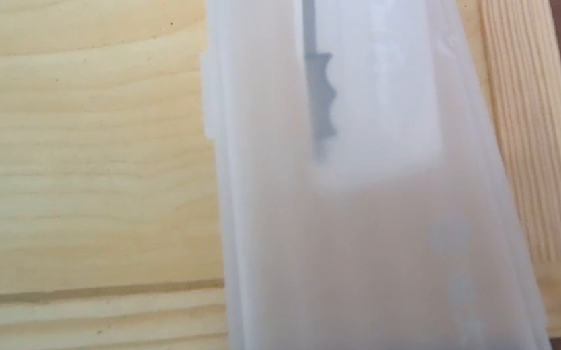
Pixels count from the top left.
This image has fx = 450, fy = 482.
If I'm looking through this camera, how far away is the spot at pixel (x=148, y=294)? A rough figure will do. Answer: 15 cm.
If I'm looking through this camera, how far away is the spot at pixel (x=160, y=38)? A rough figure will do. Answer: 18 cm.
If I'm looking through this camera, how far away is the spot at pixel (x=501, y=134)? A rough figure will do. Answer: 13 cm.
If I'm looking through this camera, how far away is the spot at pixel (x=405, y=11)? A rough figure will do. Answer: 12 cm.
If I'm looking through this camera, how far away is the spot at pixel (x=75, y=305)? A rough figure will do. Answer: 15 cm.
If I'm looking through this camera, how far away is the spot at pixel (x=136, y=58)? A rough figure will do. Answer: 18 cm.
